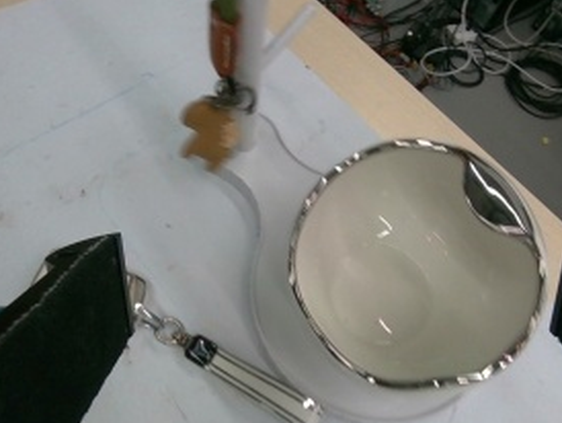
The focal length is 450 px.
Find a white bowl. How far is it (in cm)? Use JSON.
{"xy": [419, 263], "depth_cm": 28.6}
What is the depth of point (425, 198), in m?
0.252
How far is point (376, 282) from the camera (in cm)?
29.1
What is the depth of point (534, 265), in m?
0.208
